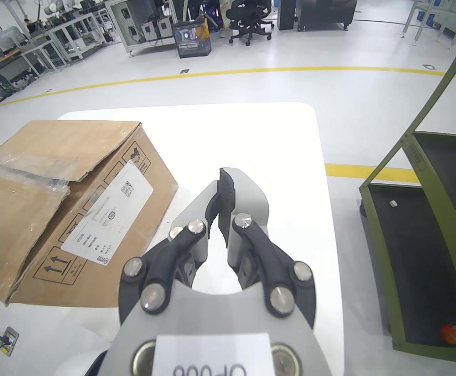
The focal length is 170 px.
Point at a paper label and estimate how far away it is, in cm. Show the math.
Position in the image: (97, 236)
Edges: (82, 257), (143, 176)
Size in pixels = sqrt((143 - 82)**2 + (257 - 176)**2) = 101 px
Actual size ~ 12.6 cm
Depth = focal length * actual size / size in pixels = 170 * 12.6 / 101 = 21.2 cm
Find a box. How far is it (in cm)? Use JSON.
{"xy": [73, 180], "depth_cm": 17.9}
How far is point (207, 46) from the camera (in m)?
2.372
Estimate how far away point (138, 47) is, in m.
2.797
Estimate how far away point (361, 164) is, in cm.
101.7
